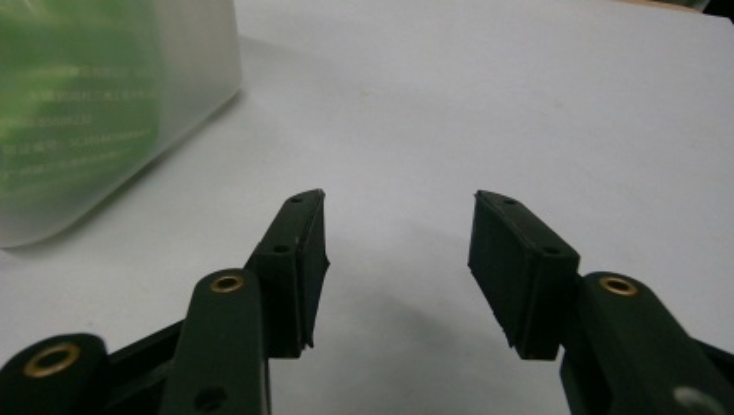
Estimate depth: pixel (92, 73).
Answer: 11.8 cm.
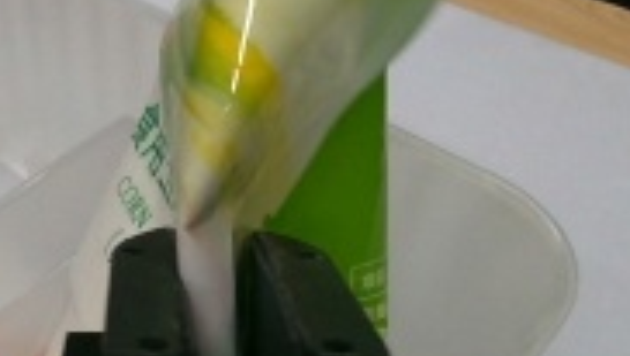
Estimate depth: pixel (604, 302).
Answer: 27.0 cm.
